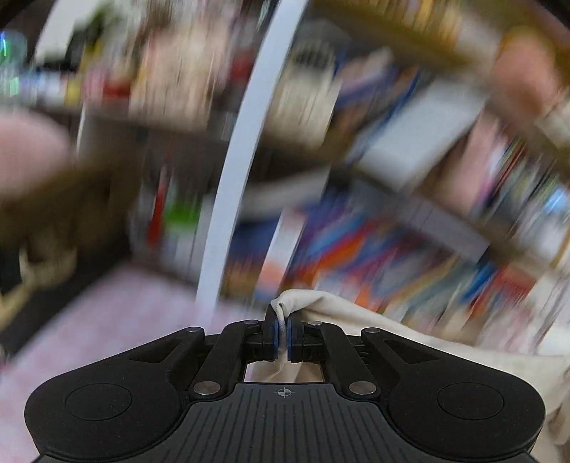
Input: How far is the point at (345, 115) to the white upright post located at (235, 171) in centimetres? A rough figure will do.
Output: 21
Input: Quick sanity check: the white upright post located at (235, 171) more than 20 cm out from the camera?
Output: yes
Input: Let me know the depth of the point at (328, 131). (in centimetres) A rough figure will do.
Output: 42
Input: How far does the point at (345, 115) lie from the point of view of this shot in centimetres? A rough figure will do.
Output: 42
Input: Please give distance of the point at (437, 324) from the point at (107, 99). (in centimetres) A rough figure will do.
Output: 88
